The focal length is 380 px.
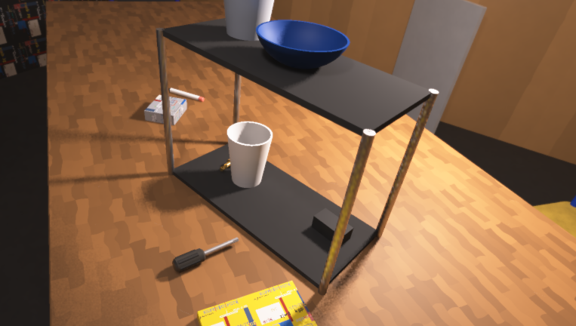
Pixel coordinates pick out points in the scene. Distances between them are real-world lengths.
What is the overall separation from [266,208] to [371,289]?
21.3 centimetres

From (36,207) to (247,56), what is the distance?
1.658 metres

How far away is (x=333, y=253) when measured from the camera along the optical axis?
0.474 metres

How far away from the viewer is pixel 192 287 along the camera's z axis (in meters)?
0.509

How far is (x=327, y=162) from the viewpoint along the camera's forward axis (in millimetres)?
789

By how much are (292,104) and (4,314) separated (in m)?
1.243

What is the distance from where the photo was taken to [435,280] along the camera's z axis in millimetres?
573

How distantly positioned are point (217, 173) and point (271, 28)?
29.4 cm

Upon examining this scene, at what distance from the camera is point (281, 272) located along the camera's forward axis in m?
0.547

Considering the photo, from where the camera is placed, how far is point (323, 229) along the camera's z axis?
1.969 ft

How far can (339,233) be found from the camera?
453 mm

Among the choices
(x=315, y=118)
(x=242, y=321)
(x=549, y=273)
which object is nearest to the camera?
(x=242, y=321)

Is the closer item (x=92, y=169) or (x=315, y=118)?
(x=92, y=169)

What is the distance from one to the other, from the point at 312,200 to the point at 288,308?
0.227 meters

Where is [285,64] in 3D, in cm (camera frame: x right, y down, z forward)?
(-0.3, -12.5, 48.0)

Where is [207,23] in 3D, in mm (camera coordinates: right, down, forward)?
(-127, -220, 592)

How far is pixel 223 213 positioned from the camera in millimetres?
627

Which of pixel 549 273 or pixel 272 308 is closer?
pixel 272 308

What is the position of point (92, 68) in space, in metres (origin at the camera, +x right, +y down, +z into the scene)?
(-0.526, -0.255, 1.010)

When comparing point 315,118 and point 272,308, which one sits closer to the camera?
point 272,308

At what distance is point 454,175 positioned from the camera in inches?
31.89

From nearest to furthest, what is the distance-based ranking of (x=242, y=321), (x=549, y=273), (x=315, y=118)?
(x=242, y=321), (x=549, y=273), (x=315, y=118)

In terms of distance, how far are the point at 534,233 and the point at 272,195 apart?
1.576ft
